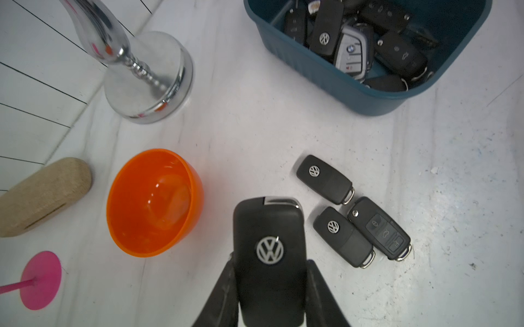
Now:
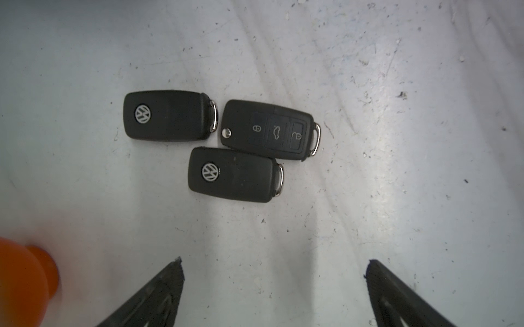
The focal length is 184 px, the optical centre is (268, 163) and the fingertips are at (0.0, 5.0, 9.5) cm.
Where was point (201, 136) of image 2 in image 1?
[336, 202]
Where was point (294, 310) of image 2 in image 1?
out of view
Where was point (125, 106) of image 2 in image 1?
[306, 160]
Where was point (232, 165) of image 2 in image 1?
[348, 232]
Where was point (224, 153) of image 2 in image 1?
[347, 222]
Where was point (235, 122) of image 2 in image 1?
[363, 211]
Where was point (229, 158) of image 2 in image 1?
[349, 227]
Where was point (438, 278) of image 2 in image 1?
out of view
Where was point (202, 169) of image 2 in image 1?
[330, 221]
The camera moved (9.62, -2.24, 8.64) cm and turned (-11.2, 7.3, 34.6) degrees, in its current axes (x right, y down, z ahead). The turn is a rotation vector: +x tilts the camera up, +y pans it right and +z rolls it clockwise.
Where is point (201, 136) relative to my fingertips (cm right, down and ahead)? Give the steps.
Match in image 1: (336, 202)
Lens distortion: small
Corrected for the turn = (336, 202) rotated by (11.2, -7.3, -34.6) degrees = (311, 130)
Shift in x = 311 − 201 = 110 px
Pixels from centre = 311 − 268 = 43 px
Depth = (focal length × move right − pixels from centre × move ahead) / shift = (184 × 9.62 − 43 × 8.64) / 110 = (1770.08 − 371.52) / 110 = 1398.56 / 110 = 12.7 cm
Right of the camera ≈ -4.7 cm
Down from the camera ≈ -1.7 cm
From the fingertips = (right, down, depth) − fingertips = (-4.7, -1.7, 12.7) − (0.0, 5.0, 9.5) = (-4.7, -6.7, 3.2) cm
Between the fingers? no
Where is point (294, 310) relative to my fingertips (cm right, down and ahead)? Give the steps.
Match in image 1: out of view, so can't triangulate
Depth ≈ 14.4 cm
Right of the camera ≈ 1.9 cm
Down from the camera ≈ 10.8 cm
From the fingertips = (right, down, depth) − fingertips = (1.9, 10.8, 14.4) − (0.0, 5.0, 9.5) = (1.9, 5.8, 4.9) cm
Between the fingers? no
